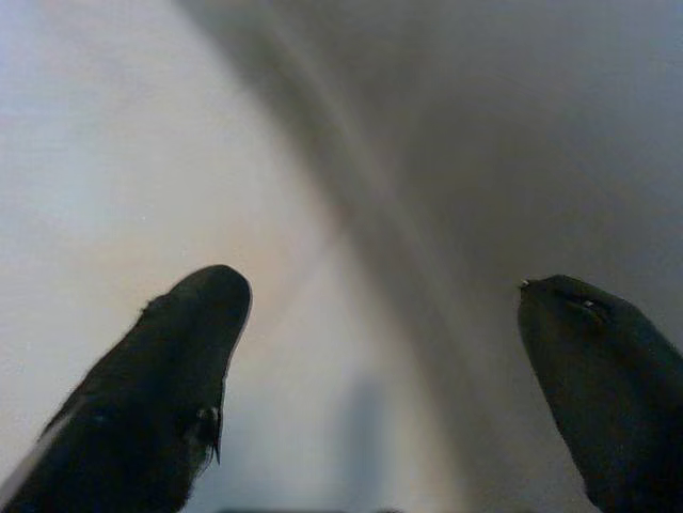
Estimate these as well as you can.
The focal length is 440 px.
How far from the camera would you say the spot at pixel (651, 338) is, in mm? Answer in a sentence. From the lens, the spot at pixel (651, 338) is about 69 millimetres away.
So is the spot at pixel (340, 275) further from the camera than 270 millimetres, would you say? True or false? false
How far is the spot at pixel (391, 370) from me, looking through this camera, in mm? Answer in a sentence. The estimated depth of the spot at pixel (391, 370) from the camera is 188 millimetres.
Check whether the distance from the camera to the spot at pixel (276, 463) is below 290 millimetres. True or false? true
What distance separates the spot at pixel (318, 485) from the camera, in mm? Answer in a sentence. The depth of the spot at pixel (318, 485) is 156 millimetres.
